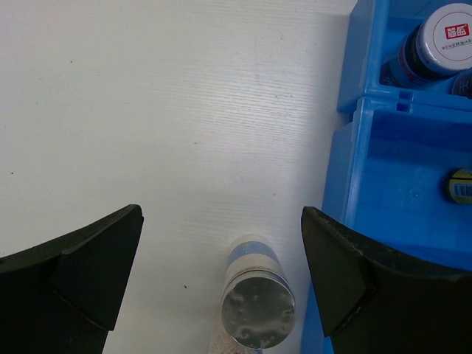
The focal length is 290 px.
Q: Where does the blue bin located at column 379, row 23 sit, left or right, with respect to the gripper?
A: right
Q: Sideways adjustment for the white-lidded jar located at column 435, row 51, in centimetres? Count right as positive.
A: 19
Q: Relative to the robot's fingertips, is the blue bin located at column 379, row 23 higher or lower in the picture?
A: higher
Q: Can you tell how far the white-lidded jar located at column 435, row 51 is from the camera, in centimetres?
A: 26
